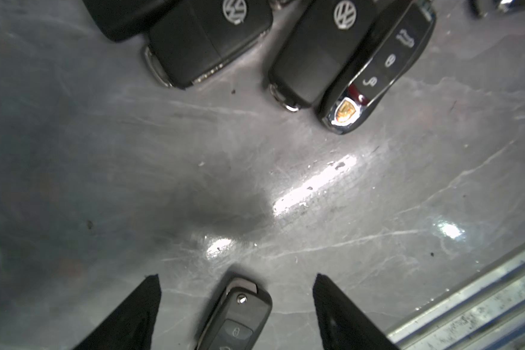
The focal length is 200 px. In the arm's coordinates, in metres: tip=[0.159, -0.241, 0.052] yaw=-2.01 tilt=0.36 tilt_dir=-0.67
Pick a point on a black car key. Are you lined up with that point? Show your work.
Black car key: pixel (335, 22)
Where the gripper would land: (235, 242)
Gap right in the picture ≈ 0.052 m
Gap up in the picture ≈ 0.122 m
Picture right, in the arm's axes = (cos(yaw), sin(yaw)) = (cos(-2.01), sin(-2.01)) = (-0.425, -0.905)
Picture up, in the arm's axes = (-sin(yaw), cos(yaw)) = (0.905, -0.425)
Move = gap right × picture right + gap up × picture up = 0.052 × (-0.425, -0.905) + 0.122 × (0.905, -0.425) = (0.088, -0.099) m
Target = tip + move = (0.159, -0.241) + (0.088, -0.099) = (0.247, -0.340) m
Distance to move = √(0.088² + (-0.099)²) = 0.132 m
Lined up (within 0.02 m)? 0.132 ≥ 0.02, so no
